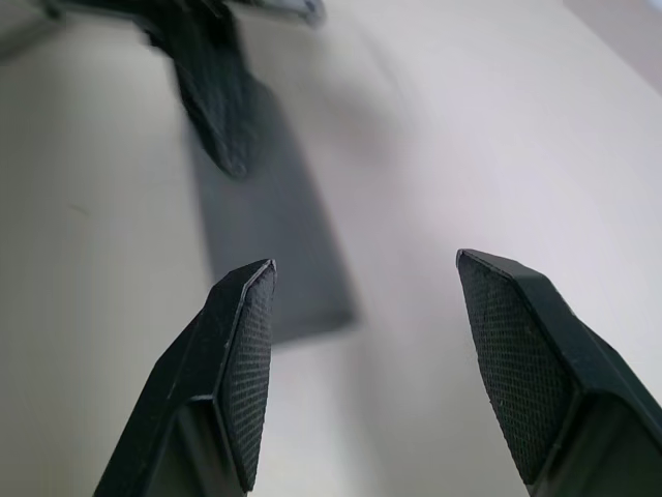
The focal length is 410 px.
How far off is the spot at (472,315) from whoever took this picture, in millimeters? roughly 95 mm
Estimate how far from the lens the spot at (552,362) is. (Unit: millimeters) roughly 62 mm
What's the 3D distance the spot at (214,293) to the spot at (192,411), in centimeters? roughly 2.3 cm
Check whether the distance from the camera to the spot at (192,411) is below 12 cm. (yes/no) yes
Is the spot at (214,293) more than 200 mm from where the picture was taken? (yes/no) no
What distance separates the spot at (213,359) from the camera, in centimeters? roughly 6.3 cm
